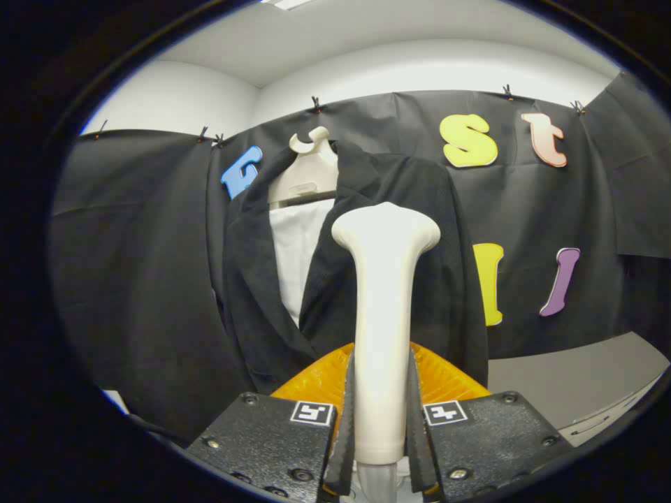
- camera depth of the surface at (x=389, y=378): 9 cm.
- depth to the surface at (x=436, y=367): 9 cm.
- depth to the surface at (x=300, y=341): 29 cm.
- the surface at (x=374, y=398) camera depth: 9 cm.
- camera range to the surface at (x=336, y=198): 27 cm.
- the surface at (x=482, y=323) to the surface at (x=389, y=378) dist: 22 cm.
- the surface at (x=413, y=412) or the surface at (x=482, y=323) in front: The surface at (x=413, y=412).
